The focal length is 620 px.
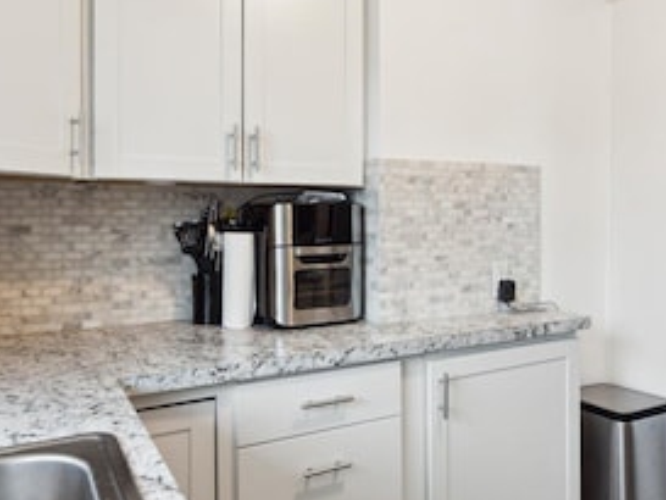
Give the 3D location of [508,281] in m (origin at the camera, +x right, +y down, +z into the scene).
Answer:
(0.65, 0.11, 2.21)

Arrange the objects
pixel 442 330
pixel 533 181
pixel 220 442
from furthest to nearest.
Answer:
pixel 533 181
pixel 442 330
pixel 220 442

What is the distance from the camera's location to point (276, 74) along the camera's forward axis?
76.5 inches

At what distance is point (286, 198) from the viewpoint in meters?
2.07

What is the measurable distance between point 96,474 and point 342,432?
34.3 inches

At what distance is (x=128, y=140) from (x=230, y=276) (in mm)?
502

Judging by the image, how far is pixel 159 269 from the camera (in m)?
2.14

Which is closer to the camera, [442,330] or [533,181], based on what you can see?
[442,330]

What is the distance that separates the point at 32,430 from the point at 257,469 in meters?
0.63

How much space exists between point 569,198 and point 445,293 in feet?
2.29

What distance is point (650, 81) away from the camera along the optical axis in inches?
87.0

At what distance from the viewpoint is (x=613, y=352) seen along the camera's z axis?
2.45 meters

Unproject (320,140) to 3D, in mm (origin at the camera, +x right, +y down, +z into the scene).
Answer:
(-26, -366, 2017)

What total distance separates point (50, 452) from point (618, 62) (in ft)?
7.68

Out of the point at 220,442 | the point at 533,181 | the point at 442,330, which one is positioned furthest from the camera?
the point at 533,181

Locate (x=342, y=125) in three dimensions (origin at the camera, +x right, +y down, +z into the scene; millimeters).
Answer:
(46, -421, 2045)

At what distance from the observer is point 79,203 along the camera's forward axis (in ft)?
6.66

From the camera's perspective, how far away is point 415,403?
5.98 feet

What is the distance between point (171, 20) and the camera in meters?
1.81

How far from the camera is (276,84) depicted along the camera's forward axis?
1947 mm

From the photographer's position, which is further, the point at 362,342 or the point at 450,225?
the point at 450,225

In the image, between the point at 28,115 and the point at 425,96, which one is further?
the point at 425,96

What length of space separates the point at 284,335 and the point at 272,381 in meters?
0.29
